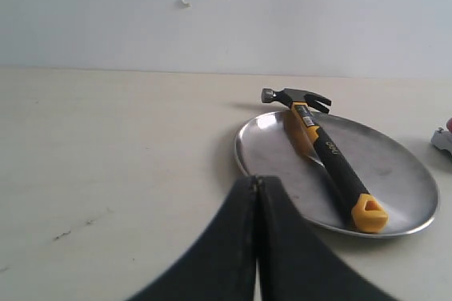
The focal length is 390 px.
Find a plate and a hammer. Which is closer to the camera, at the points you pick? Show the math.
Plate: pixel (390, 171), depth ≈ 52.5 cm
Hammer: pixel (369, 215), depth ≈ 39.3 cm
Compare the depths: 39.3 < 52.5
Answer: hammer
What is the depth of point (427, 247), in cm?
41.7
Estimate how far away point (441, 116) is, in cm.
73.6
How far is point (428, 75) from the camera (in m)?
0.91
